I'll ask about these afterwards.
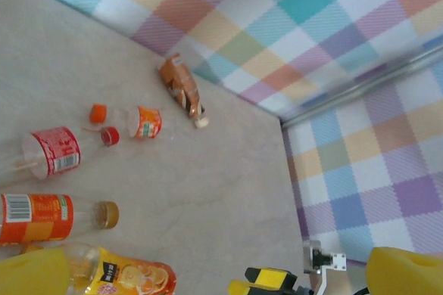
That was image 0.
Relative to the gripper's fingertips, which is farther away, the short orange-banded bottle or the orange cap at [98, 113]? the orange cap
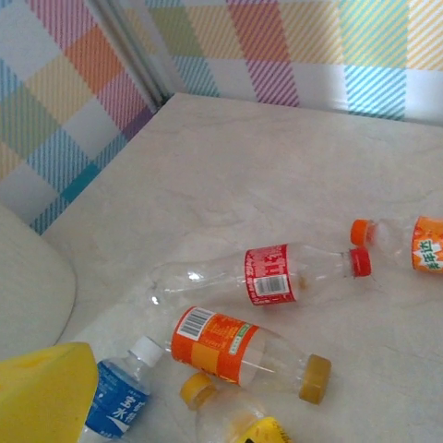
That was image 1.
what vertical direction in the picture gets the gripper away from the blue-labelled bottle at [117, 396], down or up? up
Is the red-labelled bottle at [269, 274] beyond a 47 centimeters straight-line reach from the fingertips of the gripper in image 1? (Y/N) N
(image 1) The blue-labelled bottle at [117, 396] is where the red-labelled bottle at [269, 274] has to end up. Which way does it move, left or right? left
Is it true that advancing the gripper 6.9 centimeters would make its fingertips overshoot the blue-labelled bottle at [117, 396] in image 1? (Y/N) N
